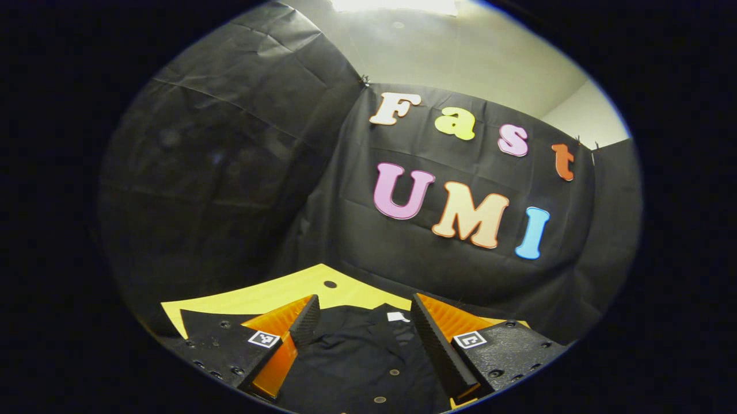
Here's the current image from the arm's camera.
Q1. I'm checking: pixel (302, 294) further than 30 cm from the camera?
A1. Yes

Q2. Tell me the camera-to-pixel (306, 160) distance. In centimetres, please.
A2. 90.8 cm

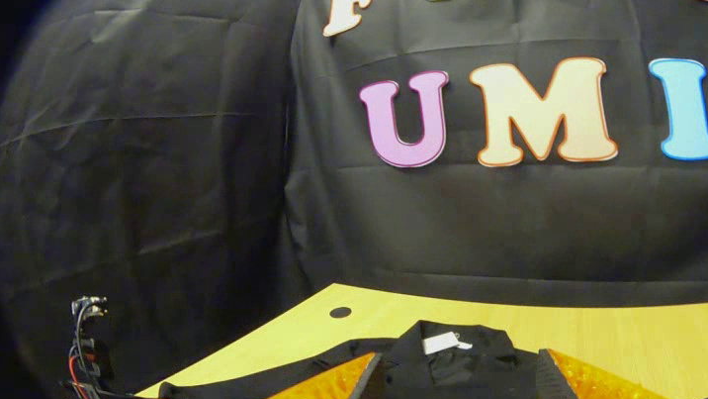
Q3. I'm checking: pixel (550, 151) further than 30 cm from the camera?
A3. Yes

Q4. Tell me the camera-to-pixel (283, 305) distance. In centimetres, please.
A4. 113.2 cm

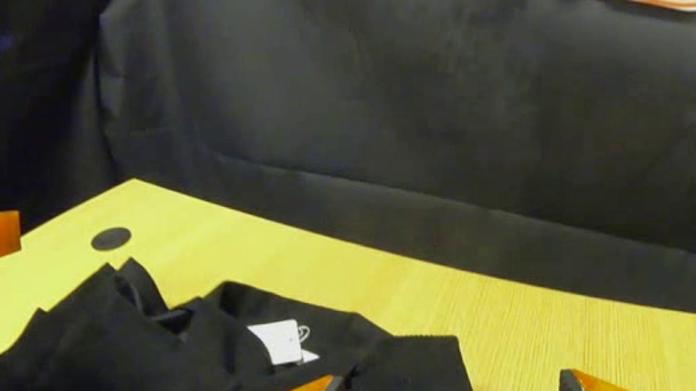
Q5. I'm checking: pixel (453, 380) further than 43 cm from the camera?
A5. No

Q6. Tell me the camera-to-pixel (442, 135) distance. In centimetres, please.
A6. 59.3 cm

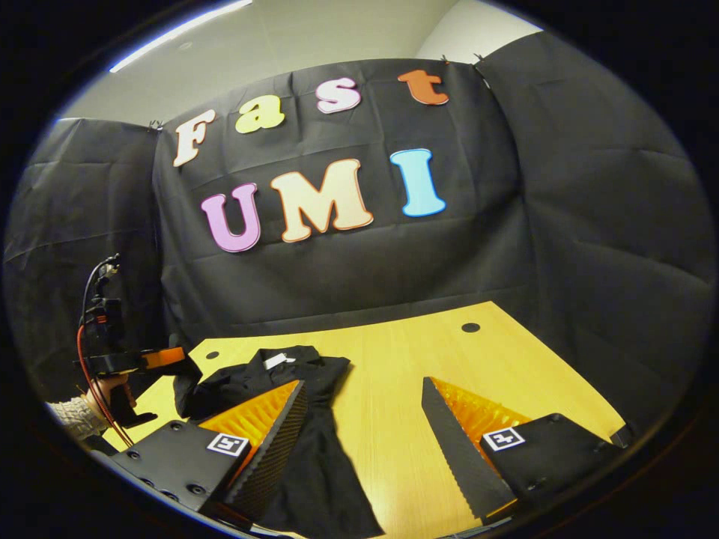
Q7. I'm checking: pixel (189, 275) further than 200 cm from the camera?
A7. No

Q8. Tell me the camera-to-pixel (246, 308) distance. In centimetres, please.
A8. 99.6 cm

